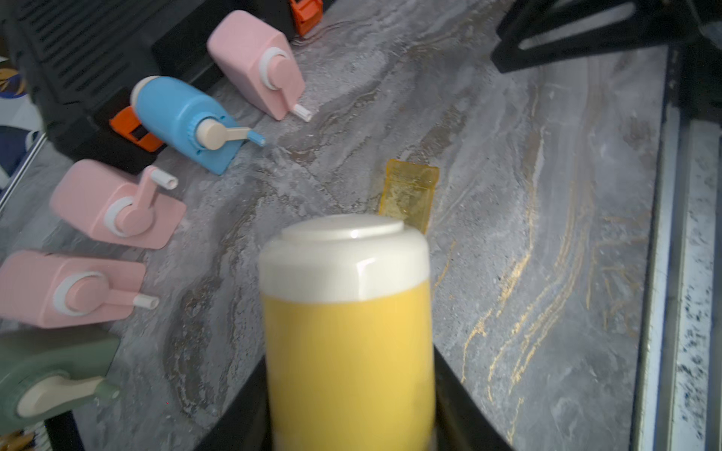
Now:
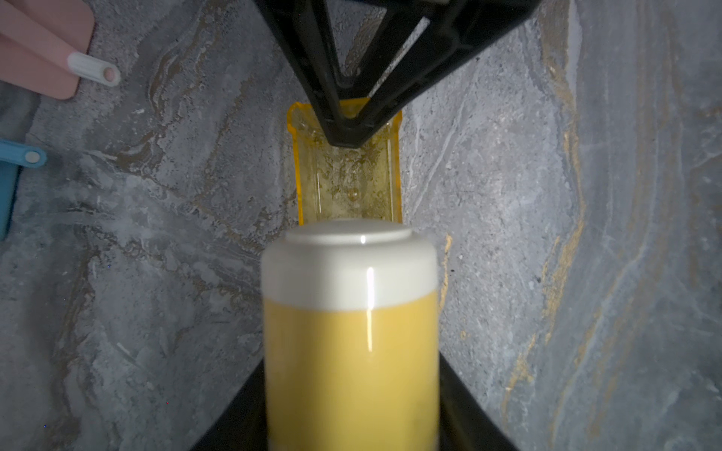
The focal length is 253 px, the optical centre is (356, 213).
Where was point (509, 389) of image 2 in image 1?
[470, 336]
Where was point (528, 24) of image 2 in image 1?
[517, 149]
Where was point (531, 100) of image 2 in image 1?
[511, 185]
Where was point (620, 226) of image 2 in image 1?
[550, 263]
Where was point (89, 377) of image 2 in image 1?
[235, 260]
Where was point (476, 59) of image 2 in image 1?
[487, 158]
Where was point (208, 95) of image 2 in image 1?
[347, 137]
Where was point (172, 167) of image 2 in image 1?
[317, 165]
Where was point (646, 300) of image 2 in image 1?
[559, 308]
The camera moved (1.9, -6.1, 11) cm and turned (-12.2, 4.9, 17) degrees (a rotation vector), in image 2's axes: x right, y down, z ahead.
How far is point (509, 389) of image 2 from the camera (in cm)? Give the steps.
Same point in image 1: (470, 336)
Lens distortion: small, but non-square pixels can throw off triangulation
Depth ≈ 12.7 cm
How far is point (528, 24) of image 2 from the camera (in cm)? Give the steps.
Same point in image 1: (517, 149)
Lens distortion: small, but non-square pixels can throw off triangulation
Depth ≈ 12.4 cm
